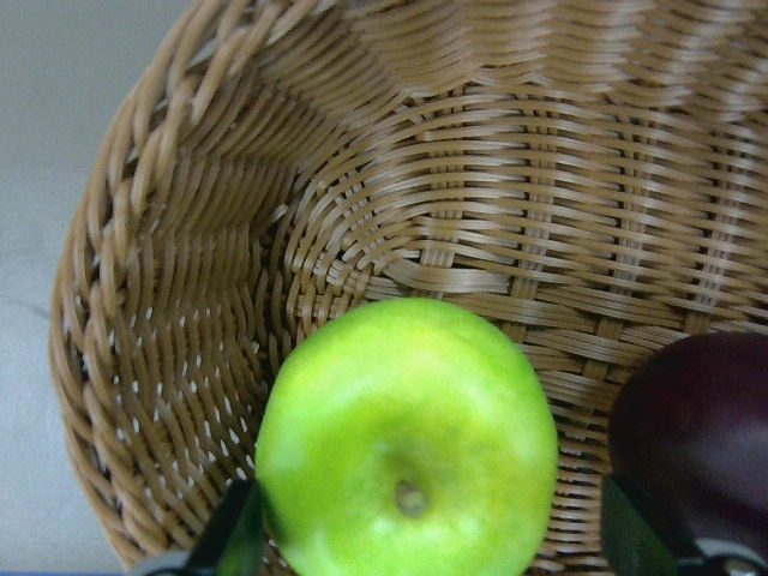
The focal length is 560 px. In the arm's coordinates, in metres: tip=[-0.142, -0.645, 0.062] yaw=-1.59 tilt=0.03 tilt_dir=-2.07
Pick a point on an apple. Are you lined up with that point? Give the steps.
Apple: pixel (406, 444)
Where the gripper would land: (427, 488)
Offset right in the image ≈ -0.007 m
Offset up in the image ≈ 0.024 m
Image right, in the arm's axes = (cos(yaw), sin(yaw)) = (cos(-1.59), sin(-1.59)) = (-0.019, -1.000)
Image up, in the arm's axes = (-sin(yaw), cos(yaw)) = (1.000, -0.019)
Move = offset right × image right + offset up × image up = -0.007 × (-0.019, -1.000) + 0.024 × (1.000, -0.019) = (0.024, 0.007) m
New position = tip + move = (-0.142, -0.645) + (0.024, 0.007) = (-0.118, -0.638) m
Length of the move = √(0.024² + 0.007²) = 0.025 m
Lined up (within 0.02 m)? 0.025 ≥ 0.02, so no
